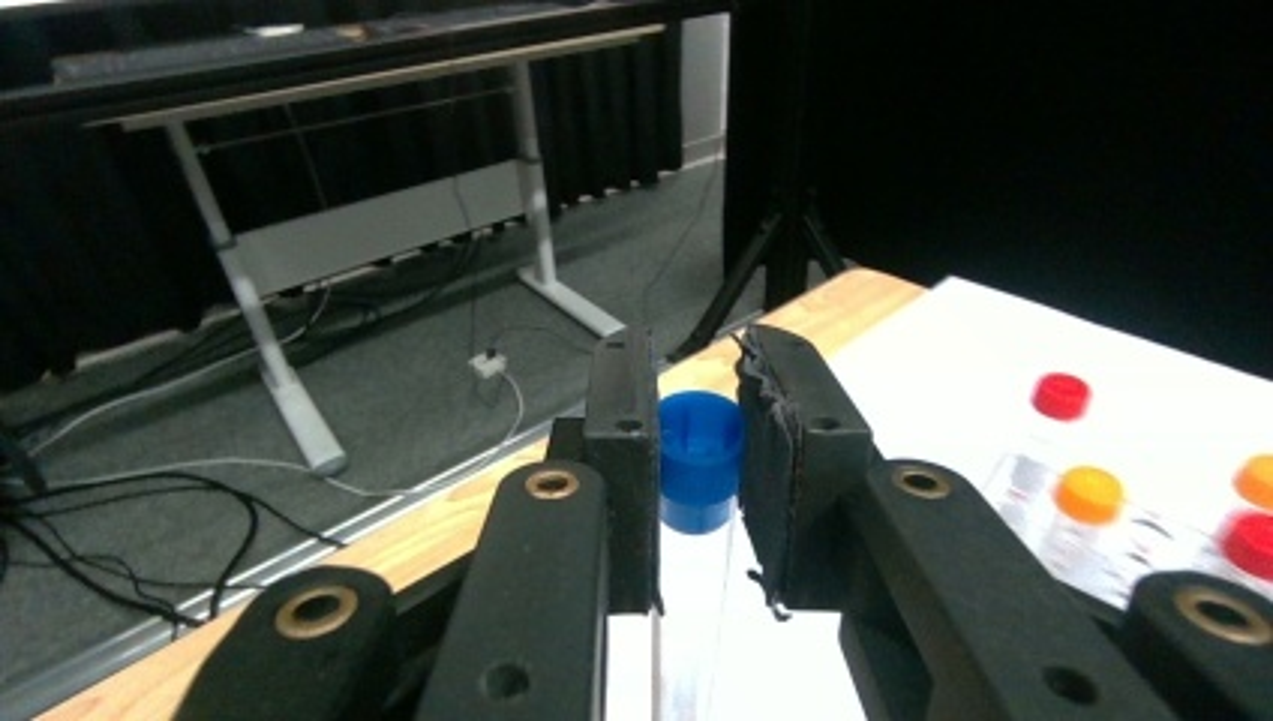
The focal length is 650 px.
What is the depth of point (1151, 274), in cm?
90.3
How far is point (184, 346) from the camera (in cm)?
177.6
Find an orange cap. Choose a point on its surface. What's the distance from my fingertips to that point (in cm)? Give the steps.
Where the fingertips would meet: pixel (692, 404), depth: about 11.4 cm
Orange cap: pixel (1088, 488), depth: about 23.0 cm
Ahead = object depth - fingertip depth = 23.0 - 11.4 = 11.6 cm
Right of the fingertips: about 15.1 cm
Down from the fingertips: about 3.8 cm
Distance = sqrt(ahead^2 + right^2 + down^2) = sqrt(11.6^2 + 15.1^2 + 3.8^2) = 19.4 cm
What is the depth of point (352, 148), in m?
1.827
